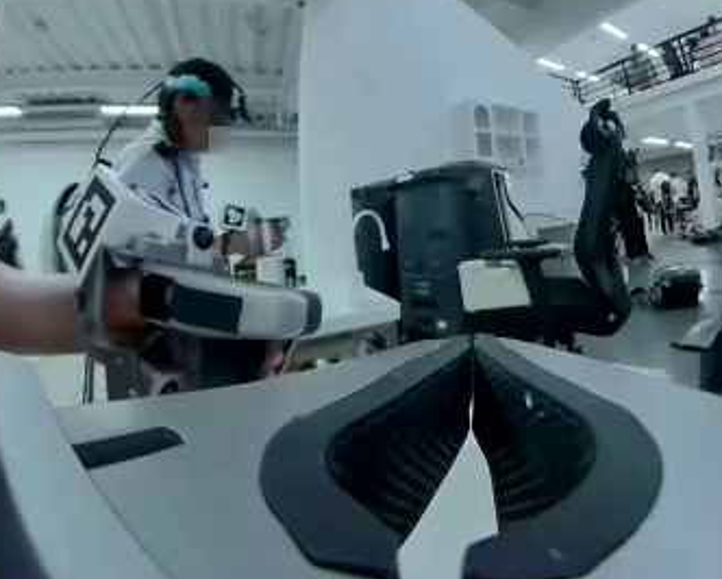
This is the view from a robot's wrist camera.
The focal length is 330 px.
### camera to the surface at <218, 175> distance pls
411.9 cm

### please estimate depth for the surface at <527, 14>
452.7 cm

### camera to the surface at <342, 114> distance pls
170.7 cm

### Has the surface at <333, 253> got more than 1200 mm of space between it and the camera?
yes

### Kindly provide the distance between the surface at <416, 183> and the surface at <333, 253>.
57.0 cm

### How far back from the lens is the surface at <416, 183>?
162.5 cm

